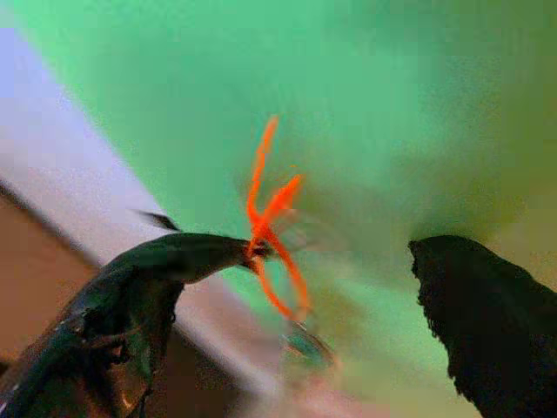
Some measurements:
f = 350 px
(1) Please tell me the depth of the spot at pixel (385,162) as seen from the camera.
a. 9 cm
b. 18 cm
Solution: a
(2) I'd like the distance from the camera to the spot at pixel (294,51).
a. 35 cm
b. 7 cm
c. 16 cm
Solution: b
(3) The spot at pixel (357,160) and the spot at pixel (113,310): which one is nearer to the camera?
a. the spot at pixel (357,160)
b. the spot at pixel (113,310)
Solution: b
